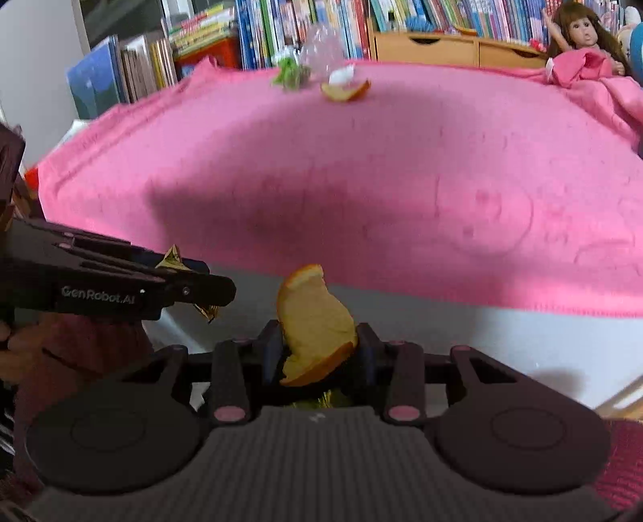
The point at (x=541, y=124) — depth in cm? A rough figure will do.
24 cm.
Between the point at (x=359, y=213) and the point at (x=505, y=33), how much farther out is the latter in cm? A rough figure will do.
27 cm.
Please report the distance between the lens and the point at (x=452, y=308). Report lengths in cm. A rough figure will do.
26 cm.
